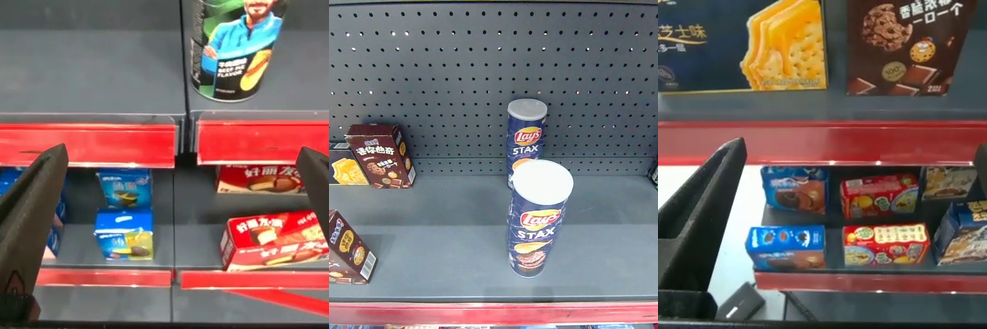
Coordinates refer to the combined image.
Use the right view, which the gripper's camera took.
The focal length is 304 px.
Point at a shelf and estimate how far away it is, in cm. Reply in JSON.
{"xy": [910, 142], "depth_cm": 24.3}
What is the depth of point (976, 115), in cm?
24.3
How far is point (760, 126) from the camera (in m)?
0.24
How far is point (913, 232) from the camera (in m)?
0.53
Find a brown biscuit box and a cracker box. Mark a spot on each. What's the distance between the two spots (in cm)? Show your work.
Brown biscuit box: at (904, 45), depth ≈ 21.8 cm
Cracker box: at (741, 45), depth ≈ 23.3 cm
Offset across the image ≈ 12.2 cm
Depth offset = 23.3 - 21.8 = 1.5 cm
Distance = sqrt(offset across the image^2 + depth offset^2) = sqrt(12.2^2 + 1.5^2) = 12.3 cm
